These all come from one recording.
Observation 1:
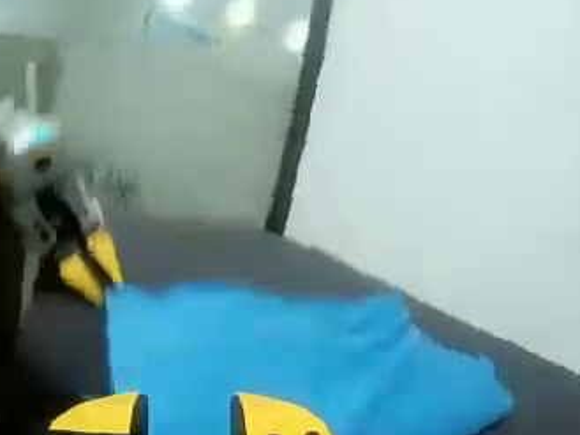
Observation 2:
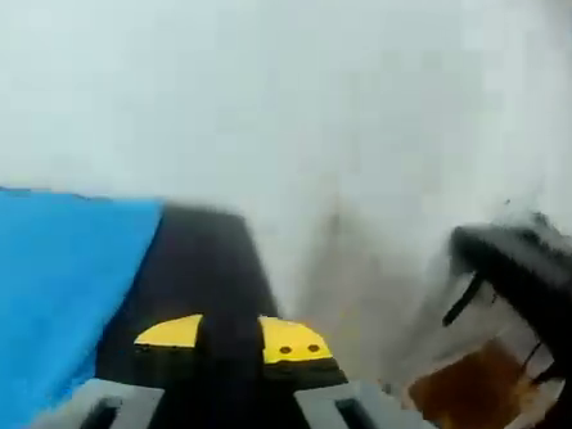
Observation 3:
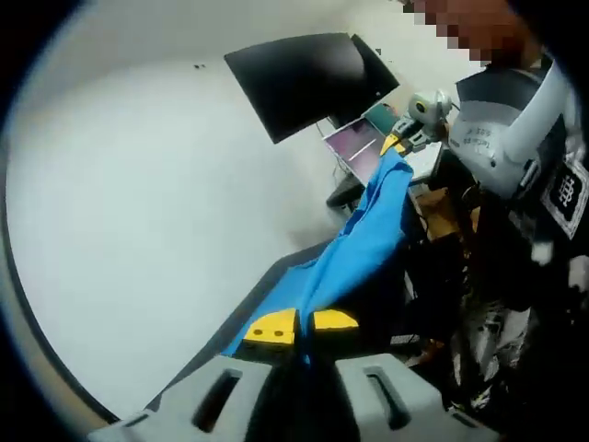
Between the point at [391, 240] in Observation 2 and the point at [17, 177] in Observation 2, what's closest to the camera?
The point at [17, 177] in Observation 2.

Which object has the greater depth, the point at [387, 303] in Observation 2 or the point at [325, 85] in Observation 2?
The point at [387, 303] in Observation 2.

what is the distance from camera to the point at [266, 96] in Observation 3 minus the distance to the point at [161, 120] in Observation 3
-26 centimeters.

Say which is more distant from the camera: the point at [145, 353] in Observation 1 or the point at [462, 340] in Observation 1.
The point at [462, 340] in Observation 1.

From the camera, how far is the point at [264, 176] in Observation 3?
119 centimeters.

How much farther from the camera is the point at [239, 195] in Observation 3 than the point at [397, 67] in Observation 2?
50 centimeters.

